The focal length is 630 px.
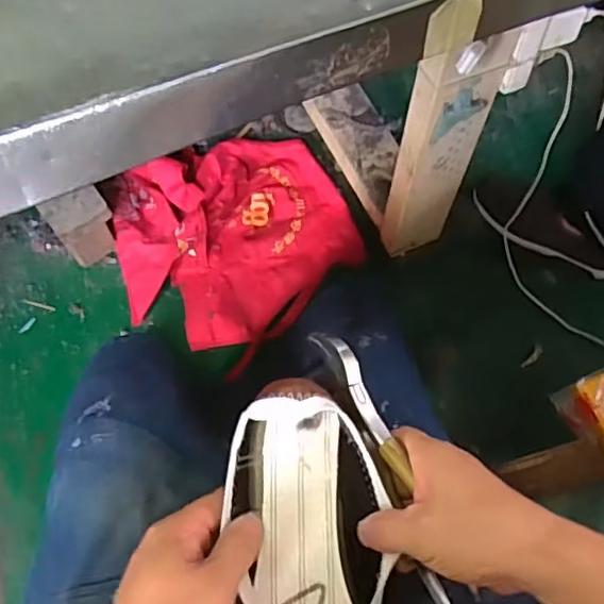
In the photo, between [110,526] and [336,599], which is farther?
[110,526]

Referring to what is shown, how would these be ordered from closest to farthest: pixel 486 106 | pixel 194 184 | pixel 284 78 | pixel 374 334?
pixel 284 78 → pixel 374 334 → pixel 486 106 → pixel 194 184

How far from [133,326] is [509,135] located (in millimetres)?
782

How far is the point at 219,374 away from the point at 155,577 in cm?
69.0

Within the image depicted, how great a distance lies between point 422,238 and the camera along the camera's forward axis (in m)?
1.035

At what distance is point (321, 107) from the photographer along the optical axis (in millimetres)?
1108

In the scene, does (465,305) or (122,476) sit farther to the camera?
(465,305)

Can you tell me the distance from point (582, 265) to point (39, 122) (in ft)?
3.004

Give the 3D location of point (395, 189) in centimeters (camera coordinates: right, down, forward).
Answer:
(13.6, -16.5, 93.0)

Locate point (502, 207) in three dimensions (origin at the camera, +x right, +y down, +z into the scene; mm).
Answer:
(345, -162, 1091)

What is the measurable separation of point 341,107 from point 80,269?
0.531 meters

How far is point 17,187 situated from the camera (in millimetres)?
403

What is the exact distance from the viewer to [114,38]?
420 mm

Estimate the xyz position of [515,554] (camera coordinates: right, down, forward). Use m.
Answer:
(0.115, 0.137, 0.343)

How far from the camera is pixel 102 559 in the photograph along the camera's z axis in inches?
17.36

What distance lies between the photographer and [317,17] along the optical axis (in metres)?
0.417

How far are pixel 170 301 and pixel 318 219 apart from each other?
0.291 meters

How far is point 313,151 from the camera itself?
3.875 ft

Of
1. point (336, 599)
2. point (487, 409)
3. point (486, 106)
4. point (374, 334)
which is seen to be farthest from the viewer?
point (487, 409)

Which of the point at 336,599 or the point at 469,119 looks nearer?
the point at 336,599

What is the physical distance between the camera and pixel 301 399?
0.419m

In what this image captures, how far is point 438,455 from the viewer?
39.1 cm

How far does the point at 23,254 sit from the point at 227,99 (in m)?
0.780
